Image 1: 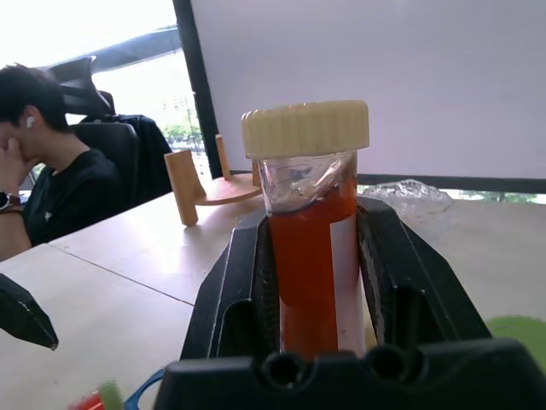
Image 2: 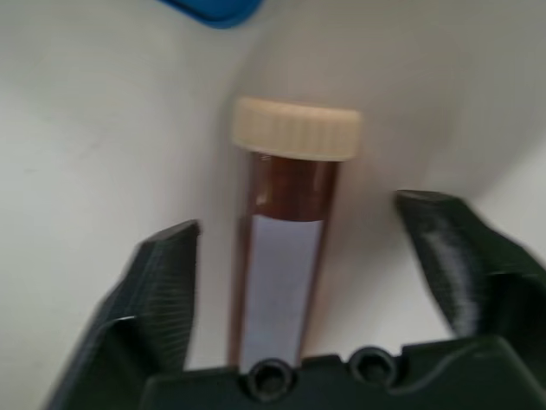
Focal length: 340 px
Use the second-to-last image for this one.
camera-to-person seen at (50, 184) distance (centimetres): 99.0
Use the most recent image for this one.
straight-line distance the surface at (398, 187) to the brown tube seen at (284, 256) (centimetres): 4.0
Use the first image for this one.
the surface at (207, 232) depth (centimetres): 59.4
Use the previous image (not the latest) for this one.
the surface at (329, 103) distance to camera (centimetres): 7.5
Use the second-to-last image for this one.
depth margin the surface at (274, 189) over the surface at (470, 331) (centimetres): 2.3
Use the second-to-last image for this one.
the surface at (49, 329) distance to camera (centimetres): 21.4
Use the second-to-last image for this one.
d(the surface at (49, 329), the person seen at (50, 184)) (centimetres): 93.6
